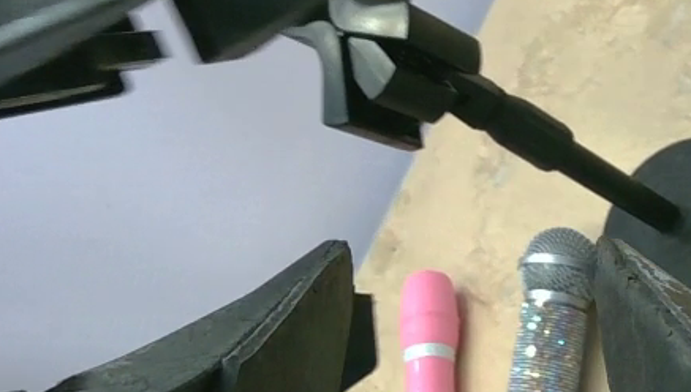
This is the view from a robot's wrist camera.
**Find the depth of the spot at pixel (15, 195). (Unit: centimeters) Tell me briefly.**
Its depth is about 66.0 cm.

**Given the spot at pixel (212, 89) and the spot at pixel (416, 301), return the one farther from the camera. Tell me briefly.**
The spot at pixel (212, 89) is the more distant one.

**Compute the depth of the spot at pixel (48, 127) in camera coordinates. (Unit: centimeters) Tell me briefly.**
About 65.5 cm.

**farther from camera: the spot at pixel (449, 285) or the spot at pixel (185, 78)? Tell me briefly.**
The spot at pixel (185, 78), it's more distant.

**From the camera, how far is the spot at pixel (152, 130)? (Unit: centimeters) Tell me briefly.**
Roughly 68.2 cm.

